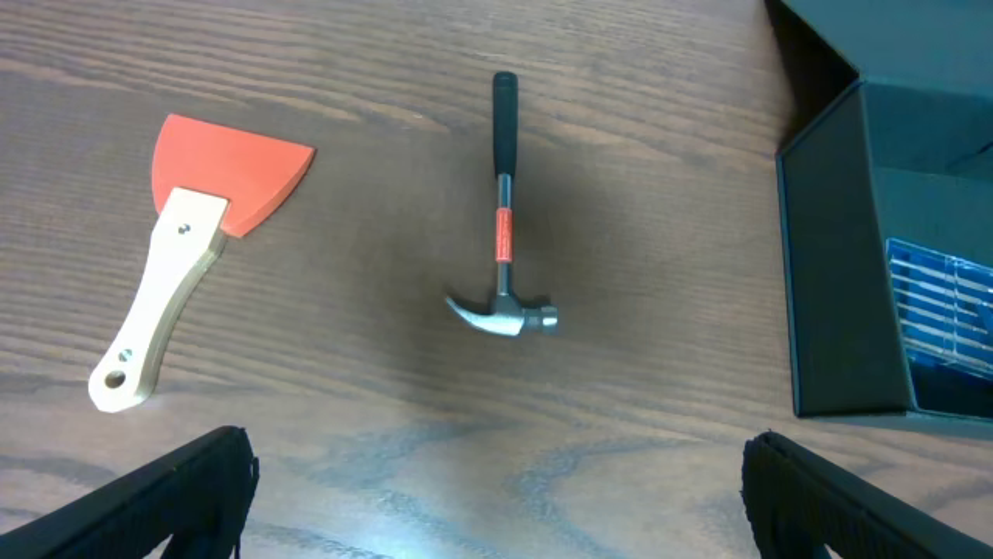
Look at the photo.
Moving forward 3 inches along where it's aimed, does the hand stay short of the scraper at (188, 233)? Yes.
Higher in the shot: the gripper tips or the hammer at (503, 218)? The hammer at (503, 218).
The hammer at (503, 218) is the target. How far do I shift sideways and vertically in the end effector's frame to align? 0.1 inches right, 1.2 inches down.
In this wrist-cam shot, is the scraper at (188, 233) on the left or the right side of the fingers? Left.
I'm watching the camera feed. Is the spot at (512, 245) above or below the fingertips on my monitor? Above.
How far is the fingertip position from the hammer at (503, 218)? About 8.9 inches.
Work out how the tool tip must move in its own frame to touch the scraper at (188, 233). 7.2 inches left, 1.3 inches down, 8.0 inches forward.
